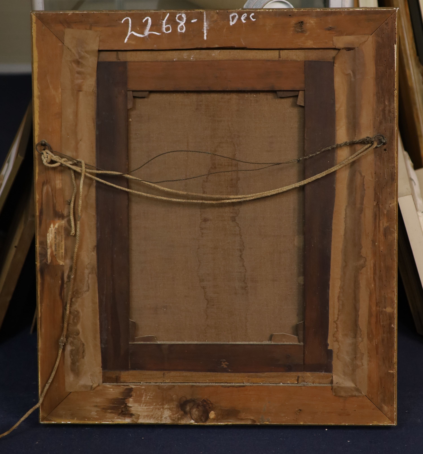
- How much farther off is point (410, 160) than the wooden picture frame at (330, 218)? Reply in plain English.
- Point (410, 160) is 8.8 inches farther back.
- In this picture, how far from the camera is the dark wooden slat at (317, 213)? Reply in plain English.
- It's roughly 38.4 inches from the lens.
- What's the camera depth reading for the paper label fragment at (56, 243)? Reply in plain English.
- It's 38.6 inches away.
